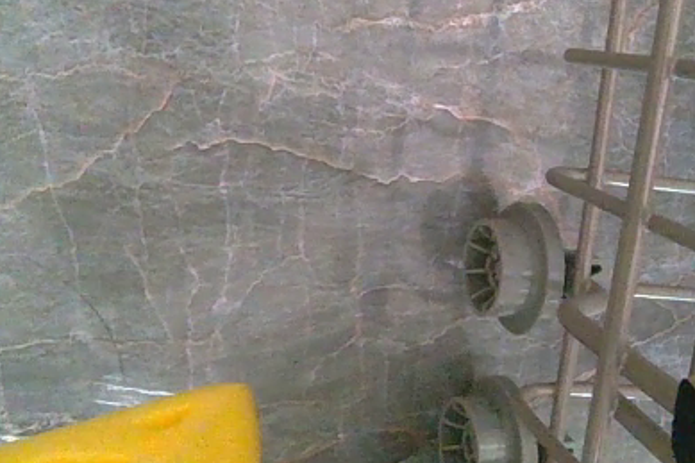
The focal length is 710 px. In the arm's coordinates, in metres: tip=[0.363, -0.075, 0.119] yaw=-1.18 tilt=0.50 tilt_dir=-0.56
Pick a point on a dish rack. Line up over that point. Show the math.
Dish rack: pixel (544, 270)
Going straight down, the gripper lands at: (306, 226)
Gap right in the picture ≈ 0.050 m
Gap up in the picture ≈ -0.008 m
Picture right, in the arm's axes = (cos(yaw), sin(yaw)) = (cos(-1.18), sin(-1.18)) = (0.381, -0.925)
Picture up, in the arm's axes = (-sin(yaw), cos(yaw)) = (0.925, 0.381)
Move = gap right × picture right + gap up × picture up = 0.050 × (0.381, -0.925) + (-0.008) × (0.925, 0.381) = (0.012, -0.049) m
New position = tip + move = (0.363, -0.075) + (0.012, -0.049) = (0.375, -0.124) m
Length of the move = √(0.012² + (-0.049)²) = 0.050 m
Lined up before moving (within 0.02 m)? 0.050 ≥ 0.02, so no
